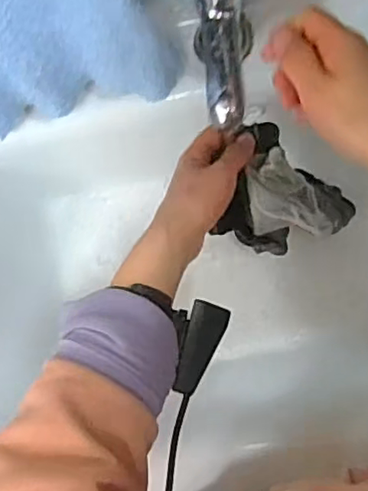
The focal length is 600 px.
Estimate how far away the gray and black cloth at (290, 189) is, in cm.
58.3
